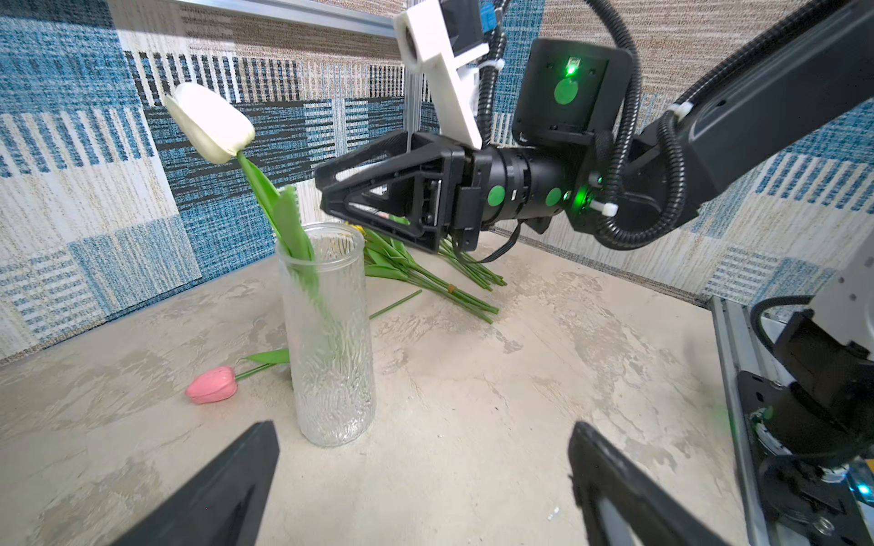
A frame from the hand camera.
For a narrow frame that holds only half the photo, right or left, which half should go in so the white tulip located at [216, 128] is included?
left
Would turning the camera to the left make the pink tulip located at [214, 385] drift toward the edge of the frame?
no
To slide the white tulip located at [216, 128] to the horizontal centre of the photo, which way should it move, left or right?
right
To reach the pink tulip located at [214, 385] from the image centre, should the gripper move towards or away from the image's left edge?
towards
